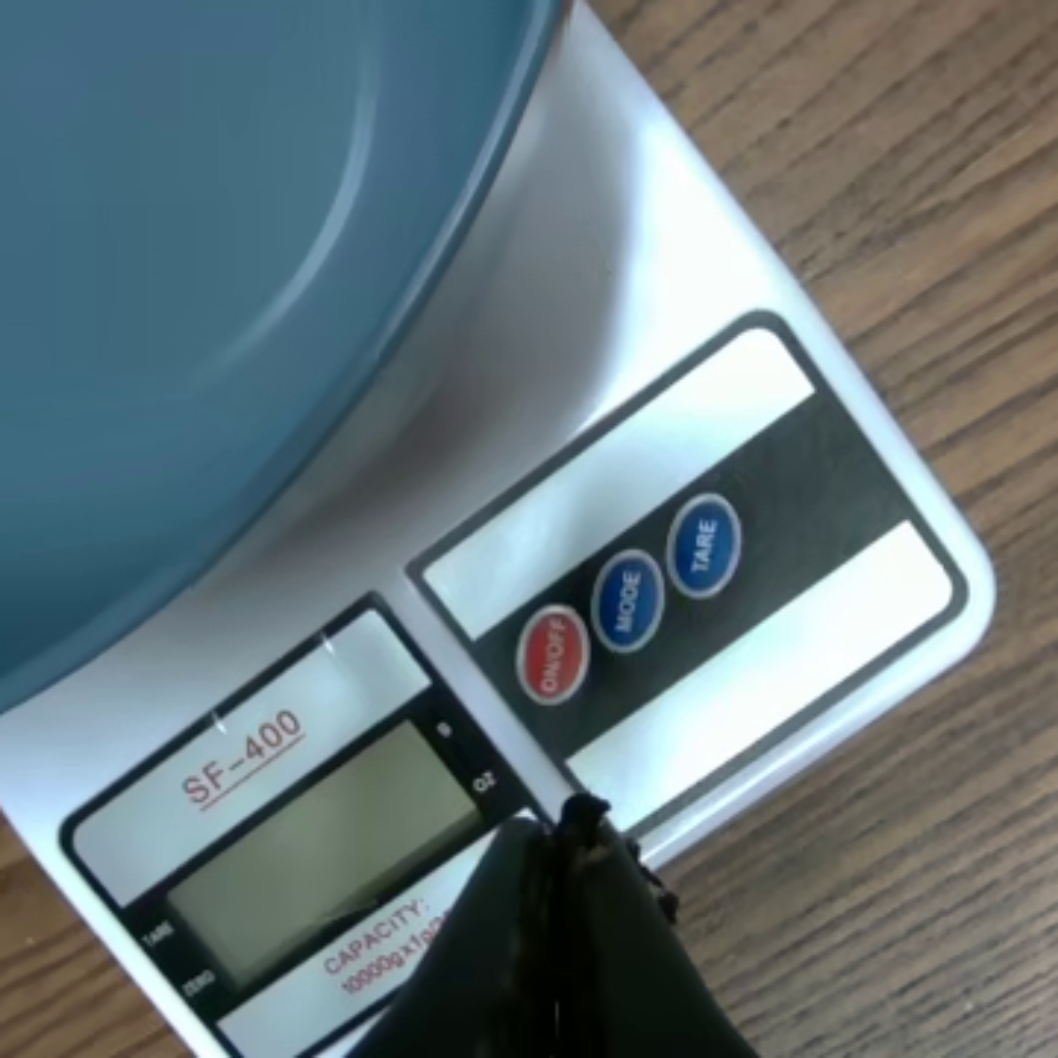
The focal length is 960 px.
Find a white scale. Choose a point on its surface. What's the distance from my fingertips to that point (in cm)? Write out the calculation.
Where the fingertips would meet: at (560, 869), depth: about 9.5 cm
White scale: at (615, 568), depth: about 14.6 cm
Ahead = object depth - fingertip depth = 14.6 - 9.5 = 5.1 cm
Right of the fingertips: about 0.8 cm
Down from the fingertips: about -2.8 cm
Straight-line distance = sqrt(ahead^2 + right^2 + down^2) = sqrt(5.1^2 + 0.8^2 + (-2.8)^2) = 5.9 cm
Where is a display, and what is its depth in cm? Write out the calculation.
Pixel: (304, 877)
Edge pixels: (285, 804), (366, 912)
Size in the image = sqrt((366 - 285)^2 + (912 - 804)^2) = 135 px
Real size: about 2.2 cm
Depth = focal length * real size / size in the image = 960 * 2.2 / 135 = 15.6 cm
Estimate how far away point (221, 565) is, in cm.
15.1
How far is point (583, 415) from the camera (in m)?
0.144
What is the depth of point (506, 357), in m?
0.145
